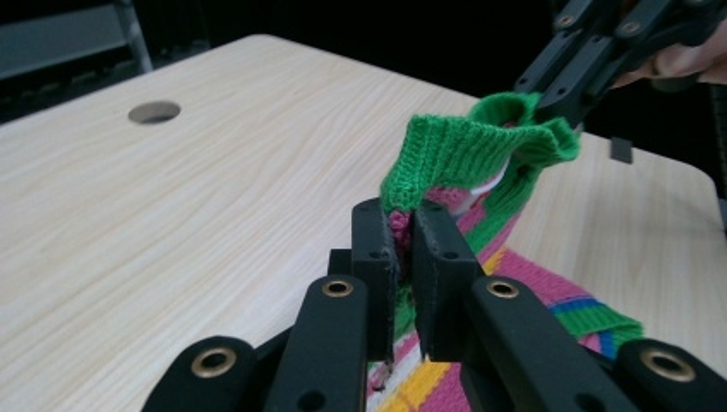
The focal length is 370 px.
the spot at (x=633, y=316) or the spot at (x=504, y=208) farther away - The spot at (x=633, y=316).
nearest to cam (the spot at (x=33, y=100)|the spot at (x=83, y=126)) - The spot at (x=83, y=126).
the spot at (x=504, y=208) to the spot at (x=633, y=316) straight line - 148 millimetres.
measured depth of the spot at (x=126, y=148) - 332 millimetres.
